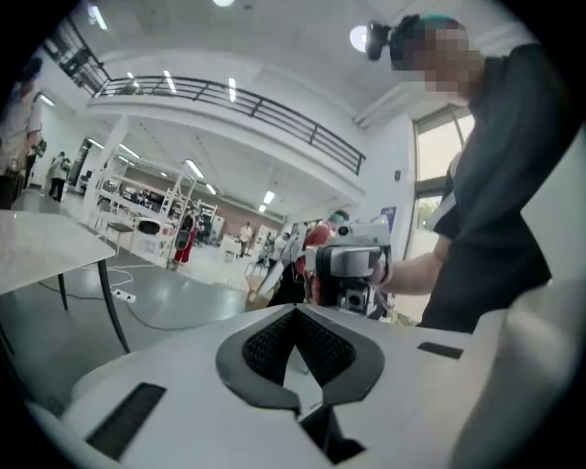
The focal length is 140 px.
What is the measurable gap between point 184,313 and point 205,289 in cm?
71.6

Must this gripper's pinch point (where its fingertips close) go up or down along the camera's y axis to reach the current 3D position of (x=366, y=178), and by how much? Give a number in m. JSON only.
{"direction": "up", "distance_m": 1.334}

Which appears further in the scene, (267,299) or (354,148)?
(354,148)

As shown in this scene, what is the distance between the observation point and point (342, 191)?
2589 millimetres

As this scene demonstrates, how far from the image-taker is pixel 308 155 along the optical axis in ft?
7.338

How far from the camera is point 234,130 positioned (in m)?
1.880

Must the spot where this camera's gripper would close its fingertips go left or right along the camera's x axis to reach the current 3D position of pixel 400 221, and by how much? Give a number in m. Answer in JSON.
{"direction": "right", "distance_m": 1.600}

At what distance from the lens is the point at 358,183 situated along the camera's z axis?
102.88 inches

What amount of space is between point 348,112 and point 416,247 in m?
3.706

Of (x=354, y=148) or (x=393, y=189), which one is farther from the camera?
(x=354, y=148)

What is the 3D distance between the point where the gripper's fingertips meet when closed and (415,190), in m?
2.765

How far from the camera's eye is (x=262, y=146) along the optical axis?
2.052 meters

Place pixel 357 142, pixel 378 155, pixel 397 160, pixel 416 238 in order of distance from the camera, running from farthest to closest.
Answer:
pixel 357 142, pixel 378 155, pixel 397 160, pixel 416 238

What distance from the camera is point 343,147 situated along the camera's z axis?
2.762 m

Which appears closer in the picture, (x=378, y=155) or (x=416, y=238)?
(x=416, y=238)

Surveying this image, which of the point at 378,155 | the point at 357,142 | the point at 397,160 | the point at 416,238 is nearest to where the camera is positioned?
the point at 416,238

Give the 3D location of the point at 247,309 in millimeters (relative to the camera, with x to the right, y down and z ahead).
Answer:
(-633, 1029, 1769)

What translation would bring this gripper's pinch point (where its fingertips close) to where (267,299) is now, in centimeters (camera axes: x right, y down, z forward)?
(-34.3, 79.7, 164.9)

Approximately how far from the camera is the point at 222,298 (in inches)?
70.38

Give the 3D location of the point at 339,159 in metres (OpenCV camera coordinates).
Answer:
(1.031, -1.696, 2.759)

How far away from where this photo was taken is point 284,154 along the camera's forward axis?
2179 mm

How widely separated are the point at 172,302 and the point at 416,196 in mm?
3703

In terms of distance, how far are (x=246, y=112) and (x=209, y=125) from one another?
0.809 m

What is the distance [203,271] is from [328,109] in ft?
16.588

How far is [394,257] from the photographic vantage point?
1.624 metres

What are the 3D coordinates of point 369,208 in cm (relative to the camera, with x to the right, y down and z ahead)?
(146.6, -53.2, 242.4)

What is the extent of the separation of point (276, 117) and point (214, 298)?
10.978 ft
